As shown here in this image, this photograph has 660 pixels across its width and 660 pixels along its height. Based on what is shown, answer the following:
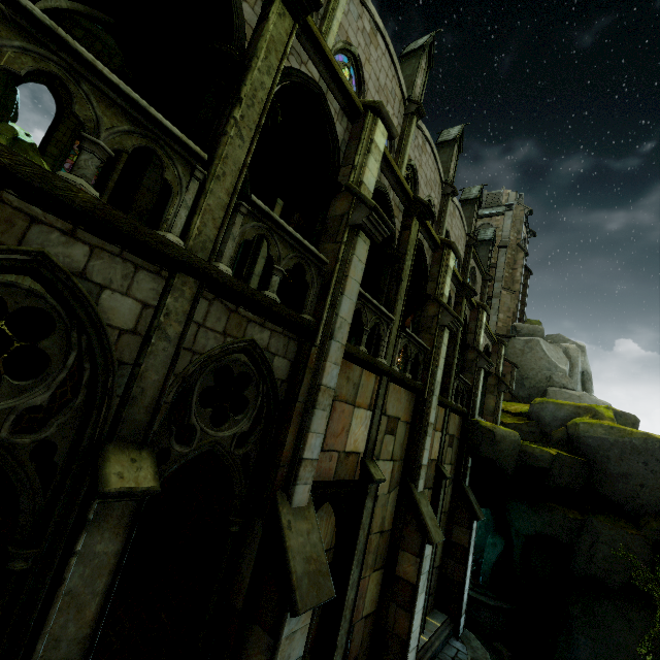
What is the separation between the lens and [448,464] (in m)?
14.2

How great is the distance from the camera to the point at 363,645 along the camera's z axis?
902 cm

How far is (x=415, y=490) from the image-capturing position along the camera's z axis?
1008 centimetres

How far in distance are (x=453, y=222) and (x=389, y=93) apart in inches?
403

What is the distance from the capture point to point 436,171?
776 inches

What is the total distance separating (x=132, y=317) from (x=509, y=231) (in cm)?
3689

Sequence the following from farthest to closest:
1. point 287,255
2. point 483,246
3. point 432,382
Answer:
1. point 483,246
2. point 432,382
3. point 287,255

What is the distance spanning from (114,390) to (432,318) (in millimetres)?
9946

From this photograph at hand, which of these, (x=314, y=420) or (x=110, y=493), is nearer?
(x=110, y=493)

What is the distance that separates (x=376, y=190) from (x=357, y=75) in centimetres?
735

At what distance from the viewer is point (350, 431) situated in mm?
7887

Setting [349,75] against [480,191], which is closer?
[349,75]

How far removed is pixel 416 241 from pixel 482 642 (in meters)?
19.7

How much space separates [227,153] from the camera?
15.8 ft

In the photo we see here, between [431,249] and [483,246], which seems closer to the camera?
[431,249]

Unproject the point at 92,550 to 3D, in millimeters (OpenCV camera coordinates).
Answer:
(-2501, 2317, 3473)

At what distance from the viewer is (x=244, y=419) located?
554cm

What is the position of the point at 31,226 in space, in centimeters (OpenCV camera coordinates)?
(-289, -100, 319)

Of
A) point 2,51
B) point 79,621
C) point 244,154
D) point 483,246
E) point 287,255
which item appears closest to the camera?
point 2,51

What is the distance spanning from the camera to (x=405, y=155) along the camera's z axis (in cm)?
1527

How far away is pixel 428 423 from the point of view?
34.9 feet

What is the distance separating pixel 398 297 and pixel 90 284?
742 cm

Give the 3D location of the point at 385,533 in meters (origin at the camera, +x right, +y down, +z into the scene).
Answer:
(1.62, 5.98, 9.70)
